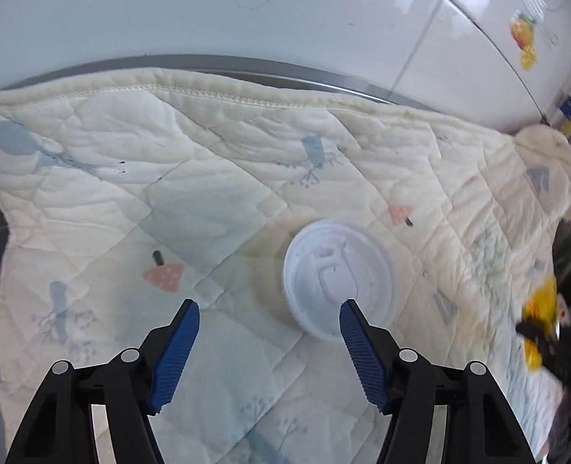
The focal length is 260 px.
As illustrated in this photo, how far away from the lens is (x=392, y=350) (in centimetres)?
7.7

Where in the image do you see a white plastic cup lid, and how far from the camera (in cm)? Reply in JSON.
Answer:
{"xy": [338, 277], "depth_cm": 19.4}

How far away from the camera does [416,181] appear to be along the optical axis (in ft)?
0.733

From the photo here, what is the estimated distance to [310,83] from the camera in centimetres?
15.3

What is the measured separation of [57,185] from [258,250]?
151mm

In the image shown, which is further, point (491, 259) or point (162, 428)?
point (491, 259)

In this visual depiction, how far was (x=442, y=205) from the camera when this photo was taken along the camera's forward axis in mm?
247

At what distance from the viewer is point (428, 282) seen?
0.227m

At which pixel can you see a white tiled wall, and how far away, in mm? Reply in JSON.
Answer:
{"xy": [227, 17], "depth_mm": 107}

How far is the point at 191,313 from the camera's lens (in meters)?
0.098

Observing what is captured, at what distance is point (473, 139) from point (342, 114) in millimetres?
173

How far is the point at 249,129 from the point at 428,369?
0.142m

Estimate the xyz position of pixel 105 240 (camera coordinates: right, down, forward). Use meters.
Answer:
(-0.128, 0.005, 0.152)

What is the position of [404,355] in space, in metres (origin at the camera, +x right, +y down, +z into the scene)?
(0.040, 0.040, 0.072)

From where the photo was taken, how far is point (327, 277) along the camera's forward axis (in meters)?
0.191

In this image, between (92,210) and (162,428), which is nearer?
(162,428)

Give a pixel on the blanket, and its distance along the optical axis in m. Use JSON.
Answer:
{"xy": [143, 176], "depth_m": 0.145}

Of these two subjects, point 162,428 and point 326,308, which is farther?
point 326,308

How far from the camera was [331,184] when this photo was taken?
0.647 ft
